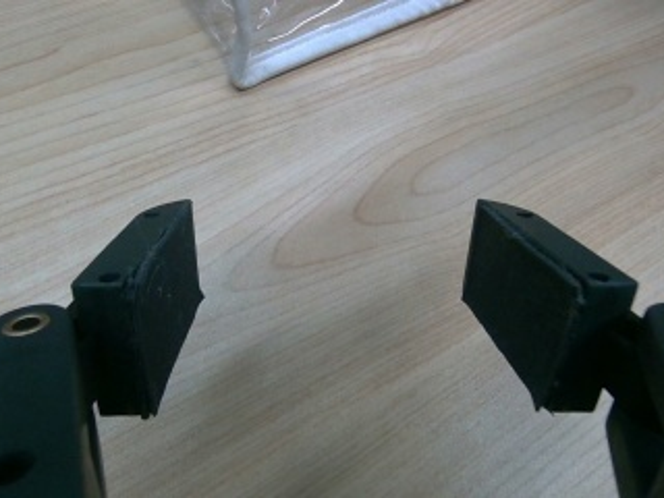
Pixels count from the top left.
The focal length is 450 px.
- Would you say the spot at x=133, y=52 sits under 20 inches away from the camera? Write 1 for yes and 0 for no.
- 1
- Would you say the spot at x=156, y=117 sits under 3.7 inches away from the camera? Write 1 for yes and 0 for no.
- 0
- Would you say the spot at x=310, y=77 sits under 13 inches away from the camera? Write 1 for yes and 0 for no.
- 1
- Would you say the spot at x=214, y=158 sits under 14 inches away from the camera? Write 1 for yes and 0 for no.
- 1
- Would you say the spot at x=277, y=474 sits under 3.2 inches away from the camera? Write 1 for yes and 0 for no.
- 0
- Would you say the spot at x=127, y=100 sits under 4.8 inches away from the camera? Write 1 for yes and 0 for no.
- 0
